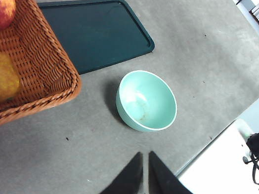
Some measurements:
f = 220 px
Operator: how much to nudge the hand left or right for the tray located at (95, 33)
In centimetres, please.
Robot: Left: 10.9 centimetres
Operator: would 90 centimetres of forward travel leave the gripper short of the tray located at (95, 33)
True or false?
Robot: False
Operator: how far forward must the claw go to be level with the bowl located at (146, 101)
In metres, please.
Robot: 0.340 metres
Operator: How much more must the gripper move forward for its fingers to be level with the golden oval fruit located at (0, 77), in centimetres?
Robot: 17.9 centimetres
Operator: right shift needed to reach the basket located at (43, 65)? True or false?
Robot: False
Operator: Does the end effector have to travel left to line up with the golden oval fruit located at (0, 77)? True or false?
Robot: True
